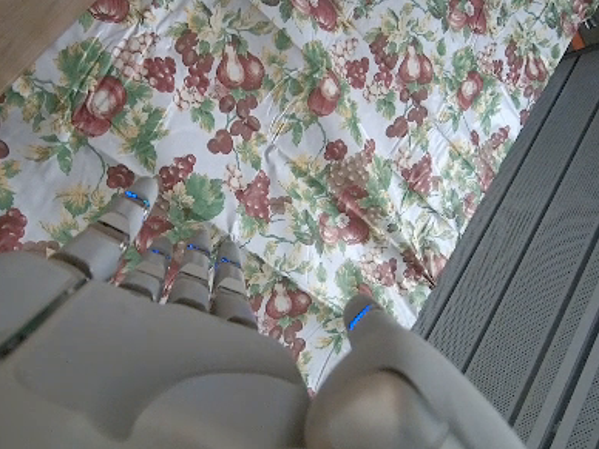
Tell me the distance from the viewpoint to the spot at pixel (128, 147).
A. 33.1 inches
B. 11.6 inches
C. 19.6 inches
C
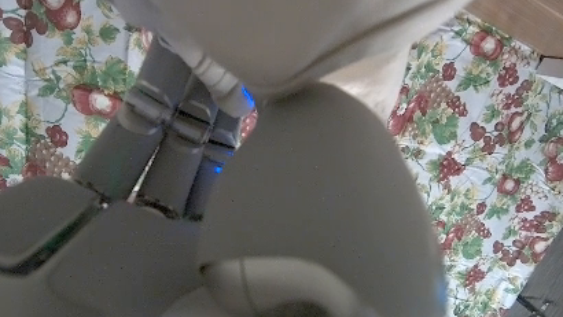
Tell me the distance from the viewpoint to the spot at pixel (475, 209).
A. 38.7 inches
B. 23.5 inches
A
